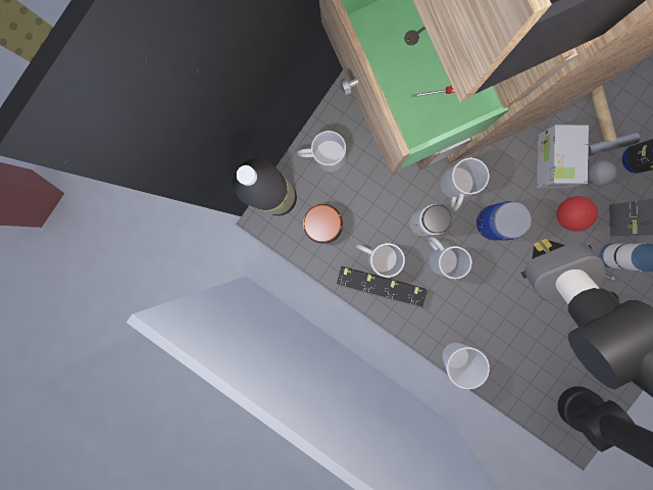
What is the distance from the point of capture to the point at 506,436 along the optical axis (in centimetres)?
152.7

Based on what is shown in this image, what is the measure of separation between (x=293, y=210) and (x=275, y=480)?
124.6 centimetres

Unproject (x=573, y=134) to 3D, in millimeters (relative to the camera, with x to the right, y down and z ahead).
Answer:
(533, -239, 820)

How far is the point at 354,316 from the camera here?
155.4cm

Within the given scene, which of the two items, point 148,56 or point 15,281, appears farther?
point 15,281

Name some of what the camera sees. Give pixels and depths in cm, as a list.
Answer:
- mug (327, 151): 91.6 cm
- bottle (264, 187): 65.9 cm
- box (562, 156): 82.1 cm

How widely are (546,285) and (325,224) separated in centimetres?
41.3

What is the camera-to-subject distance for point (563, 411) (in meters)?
0.867

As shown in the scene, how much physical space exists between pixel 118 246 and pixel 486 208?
1440 millimetres

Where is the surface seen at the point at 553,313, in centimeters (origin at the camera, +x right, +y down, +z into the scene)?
(53.5, 16.2, 89.6)

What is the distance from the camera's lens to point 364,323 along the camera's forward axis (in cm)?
155.2

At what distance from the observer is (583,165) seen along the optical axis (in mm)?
819

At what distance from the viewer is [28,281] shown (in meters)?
1.620

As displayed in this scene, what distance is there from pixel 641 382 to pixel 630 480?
159.6cm

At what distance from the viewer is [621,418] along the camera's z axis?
2.516 ft

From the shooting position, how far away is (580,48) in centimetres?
39.4

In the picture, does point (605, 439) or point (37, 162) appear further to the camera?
point (605, 439)

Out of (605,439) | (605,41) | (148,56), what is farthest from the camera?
(605,439)
